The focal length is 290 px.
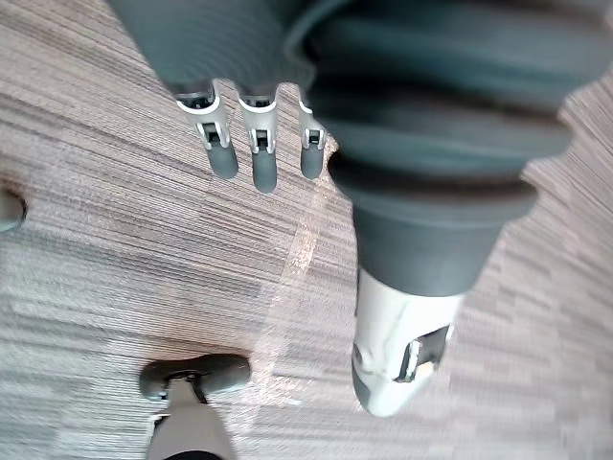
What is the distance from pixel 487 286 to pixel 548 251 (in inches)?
12.65

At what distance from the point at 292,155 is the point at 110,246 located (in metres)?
0.365

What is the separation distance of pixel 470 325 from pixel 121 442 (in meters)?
0.859

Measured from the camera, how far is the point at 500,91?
6.2cm

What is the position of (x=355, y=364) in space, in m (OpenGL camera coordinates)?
(0.020, -0.058, -0.131)

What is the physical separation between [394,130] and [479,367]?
100.1 cm

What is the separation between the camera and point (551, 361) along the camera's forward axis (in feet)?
3.184

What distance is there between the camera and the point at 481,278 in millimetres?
850

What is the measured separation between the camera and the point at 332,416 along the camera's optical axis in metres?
0.649

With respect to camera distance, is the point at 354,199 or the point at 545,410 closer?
the point at 354,199

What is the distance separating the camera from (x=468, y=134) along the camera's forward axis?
6.5cm

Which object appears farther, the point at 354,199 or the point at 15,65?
the point at 15,65

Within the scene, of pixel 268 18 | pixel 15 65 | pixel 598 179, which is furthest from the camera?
pixel 598 179

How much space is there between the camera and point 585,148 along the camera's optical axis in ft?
3.666

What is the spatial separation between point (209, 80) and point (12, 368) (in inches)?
23.38

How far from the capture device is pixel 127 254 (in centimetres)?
48.1

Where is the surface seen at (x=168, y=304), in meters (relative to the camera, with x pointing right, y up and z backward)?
(-0.253, -0.116, -0.507)

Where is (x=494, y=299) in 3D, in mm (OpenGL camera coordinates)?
(549, -186, -870)

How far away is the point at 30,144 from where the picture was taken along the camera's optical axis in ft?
1.386

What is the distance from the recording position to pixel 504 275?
88.6 cm

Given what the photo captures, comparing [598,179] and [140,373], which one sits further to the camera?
[598,179]

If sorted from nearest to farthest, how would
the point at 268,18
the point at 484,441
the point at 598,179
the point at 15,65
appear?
the point at 268,18 < the point at 15,65 < the point at 484,441 < the point at 598,179

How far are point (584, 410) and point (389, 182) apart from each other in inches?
60.75
